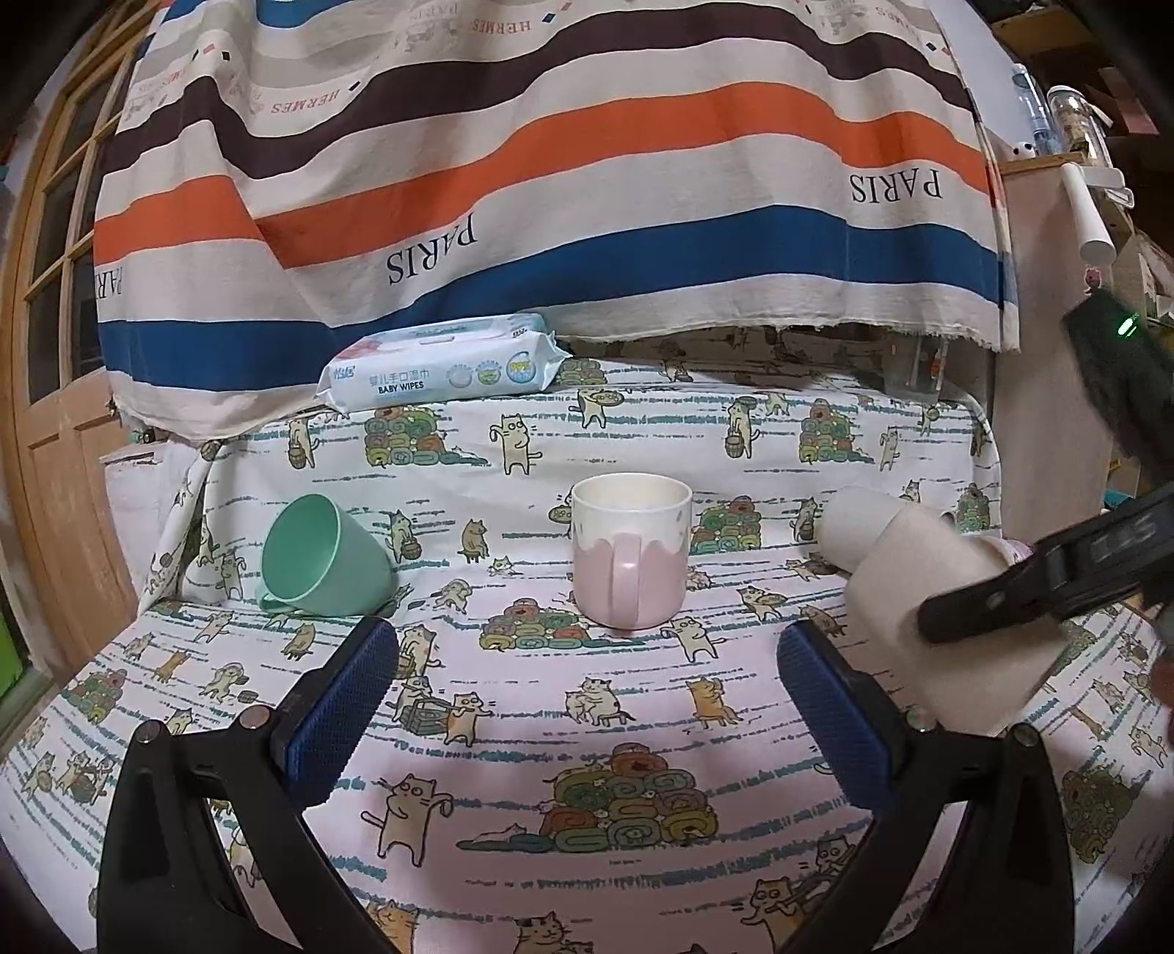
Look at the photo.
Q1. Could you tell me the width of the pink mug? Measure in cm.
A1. ~7.5 cm.

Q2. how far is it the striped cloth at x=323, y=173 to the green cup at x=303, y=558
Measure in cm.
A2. ~35.4 cm.

